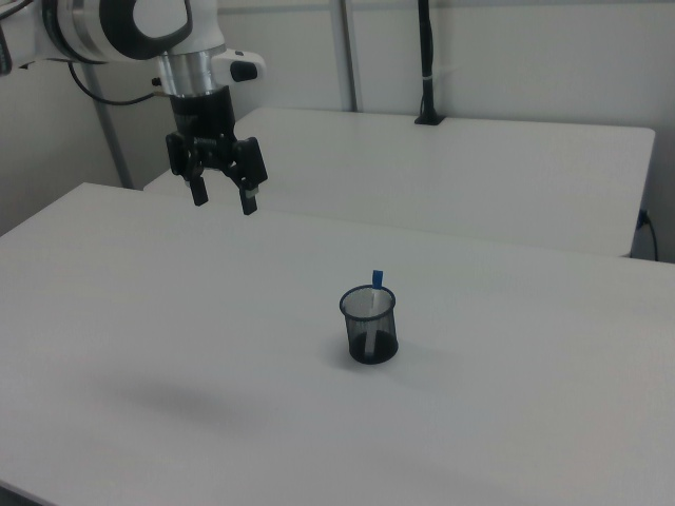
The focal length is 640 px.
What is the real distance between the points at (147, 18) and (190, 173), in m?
0.251
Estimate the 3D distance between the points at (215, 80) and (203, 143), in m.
0.097
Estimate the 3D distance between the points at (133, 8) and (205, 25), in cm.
11.2
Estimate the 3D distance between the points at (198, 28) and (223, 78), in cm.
6.3
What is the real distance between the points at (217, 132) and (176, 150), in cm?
9.7
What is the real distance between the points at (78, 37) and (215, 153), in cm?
21.2
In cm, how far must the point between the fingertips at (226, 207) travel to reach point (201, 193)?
4.6
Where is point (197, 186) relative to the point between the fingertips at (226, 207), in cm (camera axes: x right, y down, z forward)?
-4.1, -3.0, 0.8
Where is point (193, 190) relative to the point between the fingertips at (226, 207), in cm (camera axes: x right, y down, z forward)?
-4.6, -2.4, 0.4
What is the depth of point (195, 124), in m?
0.797
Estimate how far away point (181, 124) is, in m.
0.806
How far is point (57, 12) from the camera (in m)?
0.686
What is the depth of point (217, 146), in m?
0.826
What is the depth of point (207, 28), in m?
0.756
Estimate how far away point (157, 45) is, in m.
0.691
